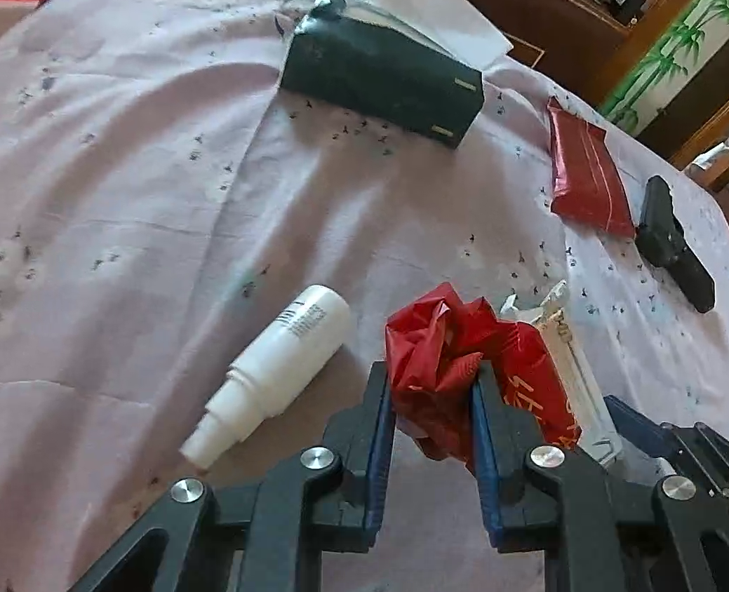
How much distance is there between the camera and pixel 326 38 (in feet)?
0.828

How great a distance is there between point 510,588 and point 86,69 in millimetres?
421

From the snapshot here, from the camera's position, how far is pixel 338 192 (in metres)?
0.256

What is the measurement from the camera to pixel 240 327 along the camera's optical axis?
0.192m

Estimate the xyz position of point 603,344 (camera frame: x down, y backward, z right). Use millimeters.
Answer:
(37, -267, 165)

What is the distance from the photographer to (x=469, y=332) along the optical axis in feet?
0.382

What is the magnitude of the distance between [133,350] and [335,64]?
0.711 ft

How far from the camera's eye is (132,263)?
0.644 ft

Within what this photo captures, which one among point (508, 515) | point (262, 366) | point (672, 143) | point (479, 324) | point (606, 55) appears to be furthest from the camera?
point (672, 143)

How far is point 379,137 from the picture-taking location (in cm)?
28.9

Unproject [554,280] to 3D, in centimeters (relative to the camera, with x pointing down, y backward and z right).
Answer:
(-0.9, -28.1, 13.2)

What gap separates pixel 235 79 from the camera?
10.77 inches

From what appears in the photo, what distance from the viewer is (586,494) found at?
0.199 feet

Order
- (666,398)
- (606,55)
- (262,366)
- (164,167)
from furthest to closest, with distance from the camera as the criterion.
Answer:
1. (606,55)
2. (666,398)
3. (164,167)
4. (262,366)

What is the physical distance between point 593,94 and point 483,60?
490 mm

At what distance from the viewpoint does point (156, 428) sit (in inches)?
6.20

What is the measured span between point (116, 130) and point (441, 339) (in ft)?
0.779

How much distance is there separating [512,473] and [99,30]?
39.8 cm

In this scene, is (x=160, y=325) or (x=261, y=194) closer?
(x=160, y=325)

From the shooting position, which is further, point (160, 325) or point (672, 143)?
point (672, 143)

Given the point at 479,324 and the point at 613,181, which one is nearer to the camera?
the point at 479,324

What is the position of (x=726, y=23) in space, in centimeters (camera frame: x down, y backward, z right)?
(-51.9, -47.6, 67.2)

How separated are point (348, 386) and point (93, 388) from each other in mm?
122
